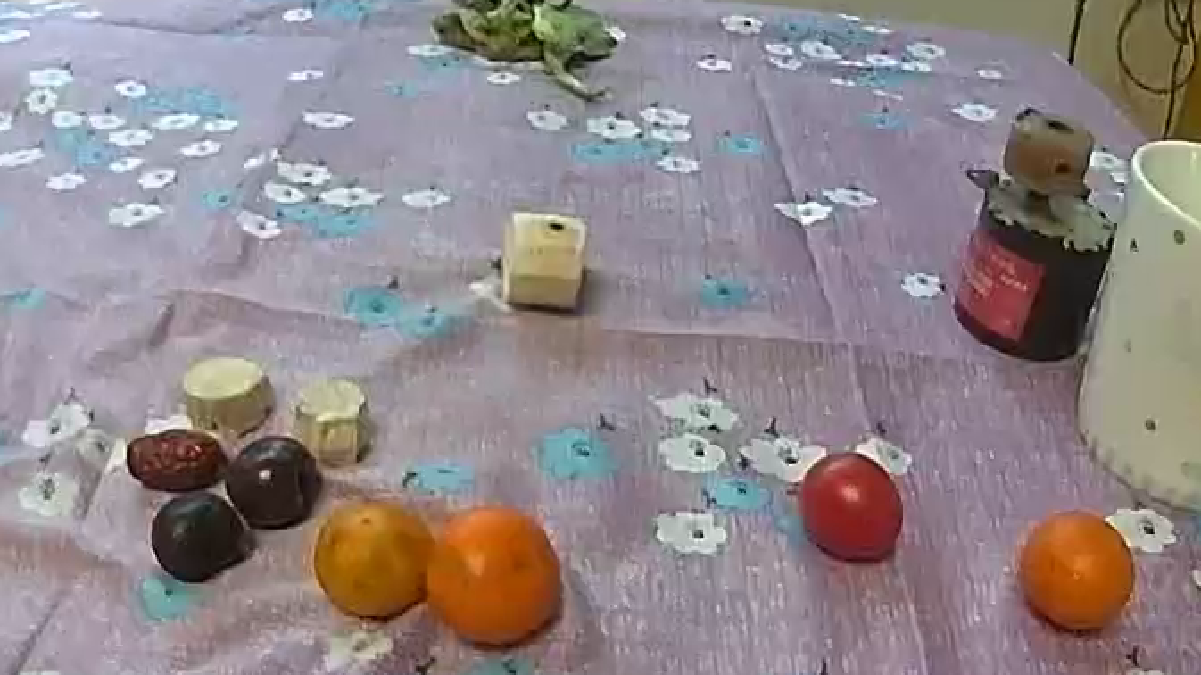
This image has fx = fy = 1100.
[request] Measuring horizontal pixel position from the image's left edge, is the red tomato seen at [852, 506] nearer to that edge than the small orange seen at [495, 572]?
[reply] No.
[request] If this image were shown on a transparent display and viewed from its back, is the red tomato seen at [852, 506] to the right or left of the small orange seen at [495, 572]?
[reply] Left.
